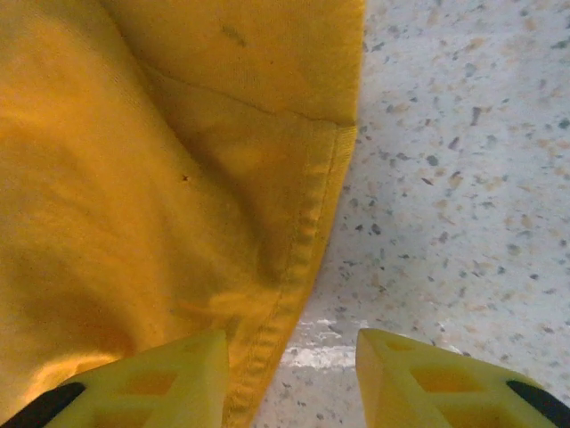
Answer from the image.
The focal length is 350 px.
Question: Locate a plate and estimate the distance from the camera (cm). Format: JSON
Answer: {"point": null, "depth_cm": null}

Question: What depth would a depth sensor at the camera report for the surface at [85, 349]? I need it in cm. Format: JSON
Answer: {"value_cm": 11.6}

